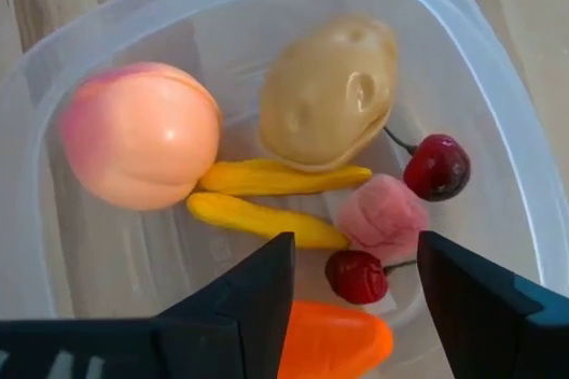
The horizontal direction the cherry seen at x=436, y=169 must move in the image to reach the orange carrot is left.
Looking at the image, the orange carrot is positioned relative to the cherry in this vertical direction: down.
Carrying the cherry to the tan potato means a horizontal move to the left in the frame.
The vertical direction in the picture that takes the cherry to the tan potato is up.
